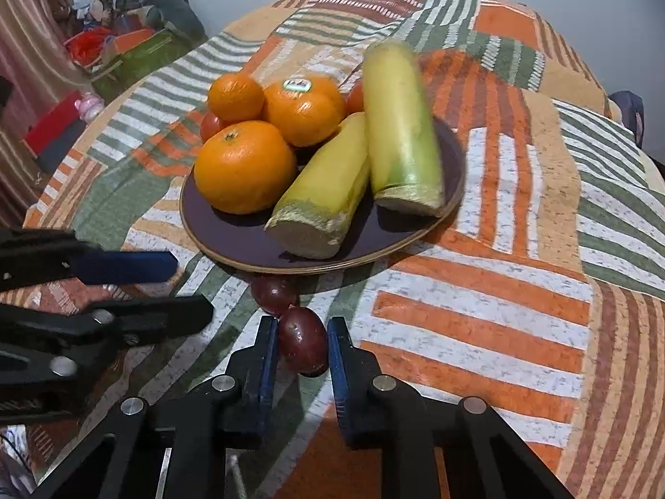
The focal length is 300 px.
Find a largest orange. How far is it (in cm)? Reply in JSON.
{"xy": [244, 169], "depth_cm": 15.4}
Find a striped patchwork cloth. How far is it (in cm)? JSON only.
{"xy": [553, 295], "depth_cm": 10.5}
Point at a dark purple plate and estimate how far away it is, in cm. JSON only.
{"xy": [234, 241], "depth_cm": 16.4}
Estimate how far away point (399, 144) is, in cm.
12.5
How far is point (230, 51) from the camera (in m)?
0.37
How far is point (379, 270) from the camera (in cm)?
13.6
